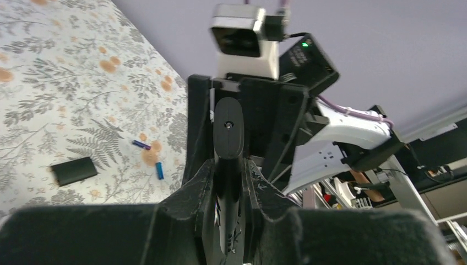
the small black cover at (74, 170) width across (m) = 0.04
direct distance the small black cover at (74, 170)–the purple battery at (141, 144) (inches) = 6
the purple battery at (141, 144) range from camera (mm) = 556
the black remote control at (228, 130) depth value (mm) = 112
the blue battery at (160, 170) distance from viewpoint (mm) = 556
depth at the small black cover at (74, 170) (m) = 0.41
